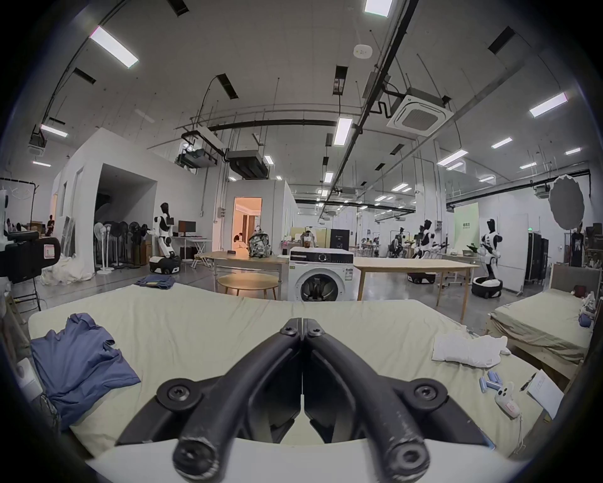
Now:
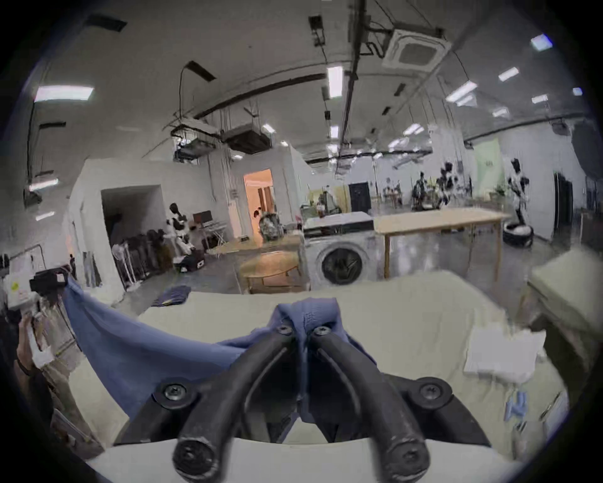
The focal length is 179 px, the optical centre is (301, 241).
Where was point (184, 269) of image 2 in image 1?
[158, 270]
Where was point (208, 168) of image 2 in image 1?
[204, 181]
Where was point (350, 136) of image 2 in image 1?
[342, 184]
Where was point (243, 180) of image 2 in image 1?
[233, 202]
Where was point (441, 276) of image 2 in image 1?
[409, 302]
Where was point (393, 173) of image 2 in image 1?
[374, 226]
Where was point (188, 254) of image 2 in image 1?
[166, 256]
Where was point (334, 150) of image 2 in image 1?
[323, 195]
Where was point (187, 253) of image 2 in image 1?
[165, 256]
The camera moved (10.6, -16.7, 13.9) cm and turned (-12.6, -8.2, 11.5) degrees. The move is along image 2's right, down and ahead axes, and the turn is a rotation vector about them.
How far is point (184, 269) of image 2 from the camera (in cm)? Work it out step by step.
Match in image 1: (158, 270)
Lens distortion: too large to triangulate
Estimated depth ≈ 337.4 cm
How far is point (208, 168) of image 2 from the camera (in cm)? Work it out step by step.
Match in image 1: (204, 181)
Lens distortion: too large to triangulate
Estimated depth ≈ 570.7 cm
